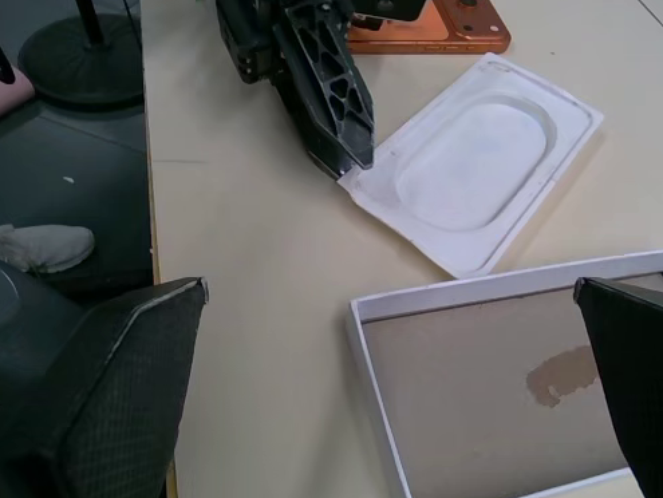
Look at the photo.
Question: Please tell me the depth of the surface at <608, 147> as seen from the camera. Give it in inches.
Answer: 13.2 in

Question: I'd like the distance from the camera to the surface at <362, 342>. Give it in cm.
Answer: 22.3 cm

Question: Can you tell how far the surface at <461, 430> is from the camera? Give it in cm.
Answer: 21.0 cm

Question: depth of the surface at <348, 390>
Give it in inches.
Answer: 8.8 in

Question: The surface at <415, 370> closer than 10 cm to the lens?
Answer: No

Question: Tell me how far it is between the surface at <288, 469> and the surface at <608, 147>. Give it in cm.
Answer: 28.1 cm

